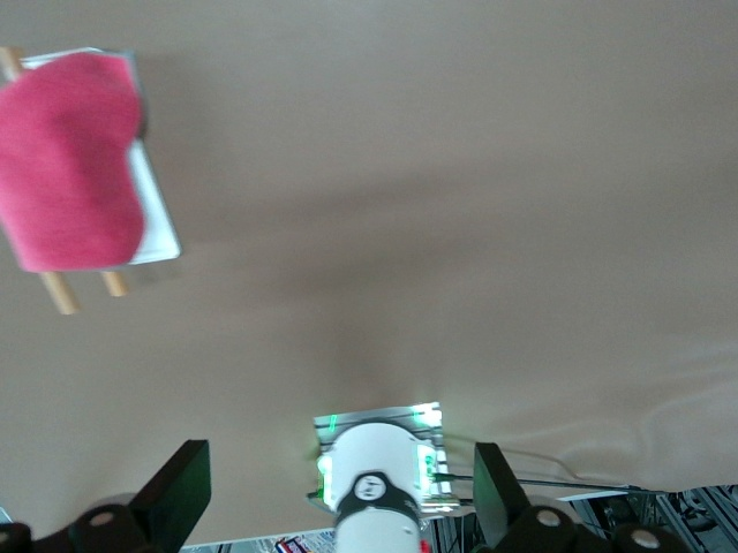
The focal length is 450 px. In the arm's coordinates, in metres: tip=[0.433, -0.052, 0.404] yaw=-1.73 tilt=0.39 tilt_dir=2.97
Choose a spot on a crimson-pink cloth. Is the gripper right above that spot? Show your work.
Crimson-pink cloth: pixel (70, 114)
Where the gripper would land: (363, 174)
Error right in the picture ≈ -0.266 m
Error up in the picture ≈ 0.084 m
Picture right, in the arm's axes = (cos(yaw), sin(yaw)) = (cos(-1.73), sin(-1.73)) = (-0.159, -0.987)
Picture up, in the arm's axes = (-sin(yaw), cos(yaw)) = (0.987, -0.159)
Move = error right · picture right + error up · picture up = -0.266 · (-0.159, -0.987) + 0.084 · (0.987, -0.159) = (0.125, 0.249) m
Goal = tip + move = (0.433, -0.052) + (0.125, 0.249) = (0.558, 0.197) m
Length of the move = √(0.125² + 0.249²) = 0.279 m
Lined up (within 0.02 m)? 0.279 ≥ 0.02, so no
